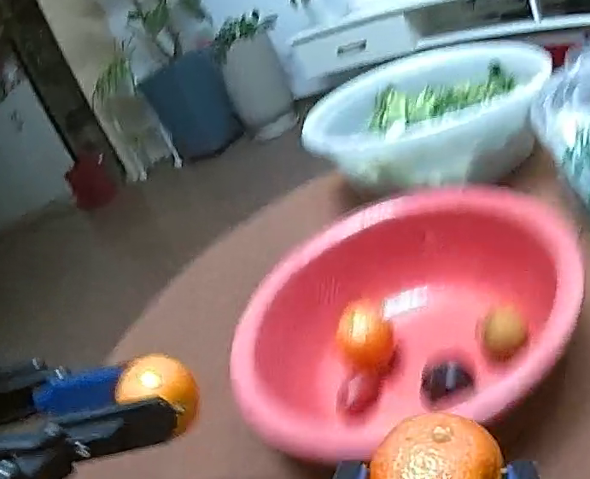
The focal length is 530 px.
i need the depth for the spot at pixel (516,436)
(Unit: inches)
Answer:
9 in.
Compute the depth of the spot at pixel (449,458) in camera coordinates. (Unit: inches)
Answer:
4 in.
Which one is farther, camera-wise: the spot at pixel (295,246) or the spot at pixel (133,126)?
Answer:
The spot at pixel (133,126).
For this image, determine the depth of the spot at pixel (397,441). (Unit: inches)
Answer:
5 in.
